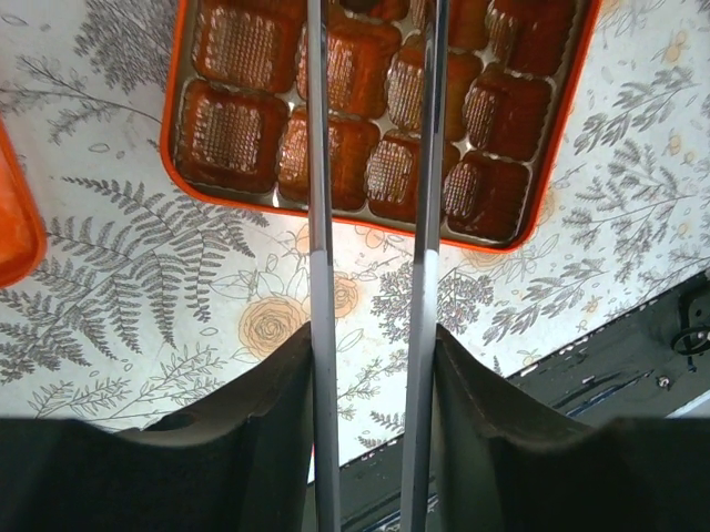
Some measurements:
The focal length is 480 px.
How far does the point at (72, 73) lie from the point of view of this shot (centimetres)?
The camera is 22.6 centimetres from the point at (72, 73).
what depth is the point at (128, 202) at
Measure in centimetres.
The camera is 24.7 centimetres from the point at (128, 202).
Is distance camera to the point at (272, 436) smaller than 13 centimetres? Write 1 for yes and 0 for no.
1
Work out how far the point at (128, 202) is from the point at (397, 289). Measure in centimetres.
The distance is about 15.9 centimetres.
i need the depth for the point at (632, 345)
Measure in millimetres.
371 millimetres, roughly.
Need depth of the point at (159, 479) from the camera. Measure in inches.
1.8 inches from the camera.
